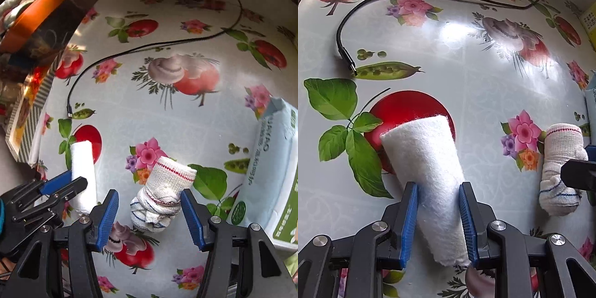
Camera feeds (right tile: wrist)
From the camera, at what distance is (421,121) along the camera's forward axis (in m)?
0.124

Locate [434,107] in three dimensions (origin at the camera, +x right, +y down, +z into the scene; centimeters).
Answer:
(-0.9, -3.3, 15.5)

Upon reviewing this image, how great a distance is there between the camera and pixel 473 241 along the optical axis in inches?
2.98

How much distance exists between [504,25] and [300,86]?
234mm

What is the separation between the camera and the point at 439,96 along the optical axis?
15.8 cm

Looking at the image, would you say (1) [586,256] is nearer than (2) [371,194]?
No

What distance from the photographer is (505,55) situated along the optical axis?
19.2cm

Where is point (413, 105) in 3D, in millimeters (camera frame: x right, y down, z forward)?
(-26, -34, 150)

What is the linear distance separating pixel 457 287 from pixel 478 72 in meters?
0.190

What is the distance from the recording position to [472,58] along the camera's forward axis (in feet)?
0.579

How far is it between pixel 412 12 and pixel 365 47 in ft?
0.222

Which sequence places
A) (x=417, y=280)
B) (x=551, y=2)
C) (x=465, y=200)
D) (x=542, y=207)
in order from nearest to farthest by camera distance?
(x=465, y=200) < (x=417, y=280) < (x=542, y=207) < (x=551, y=2)

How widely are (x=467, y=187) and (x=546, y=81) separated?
0.172m

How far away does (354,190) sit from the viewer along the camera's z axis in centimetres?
12.5

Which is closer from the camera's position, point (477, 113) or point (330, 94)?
point (330, 94)

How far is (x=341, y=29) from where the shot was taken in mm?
137

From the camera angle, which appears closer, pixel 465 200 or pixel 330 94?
pixel 465 200

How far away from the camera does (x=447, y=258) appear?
0.379ft

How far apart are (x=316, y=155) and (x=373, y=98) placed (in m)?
0.062

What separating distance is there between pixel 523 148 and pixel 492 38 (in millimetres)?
124

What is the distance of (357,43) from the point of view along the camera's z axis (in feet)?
0.472

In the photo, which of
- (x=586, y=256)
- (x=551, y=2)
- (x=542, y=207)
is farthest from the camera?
(x=551, y=2)

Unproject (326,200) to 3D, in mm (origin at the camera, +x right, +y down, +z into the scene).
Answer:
(-84, 37, 118)
